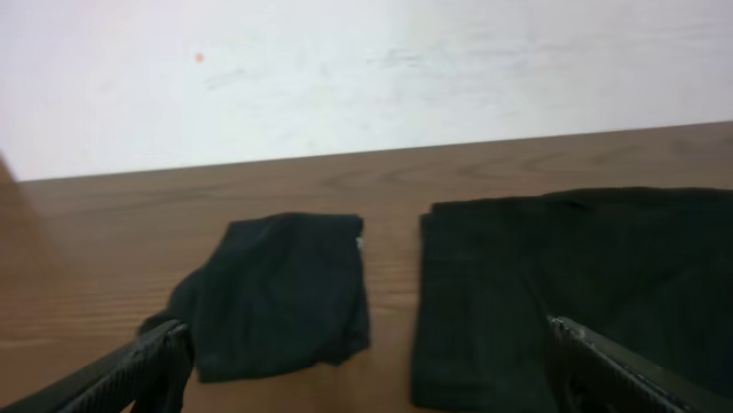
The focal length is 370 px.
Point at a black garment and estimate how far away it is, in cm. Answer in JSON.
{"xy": [270, 303], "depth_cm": 29.7}
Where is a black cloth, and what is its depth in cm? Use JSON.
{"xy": [616, 254], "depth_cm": 34.7}
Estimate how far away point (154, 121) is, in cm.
55.6
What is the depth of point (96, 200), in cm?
52.5
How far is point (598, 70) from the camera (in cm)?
56.2
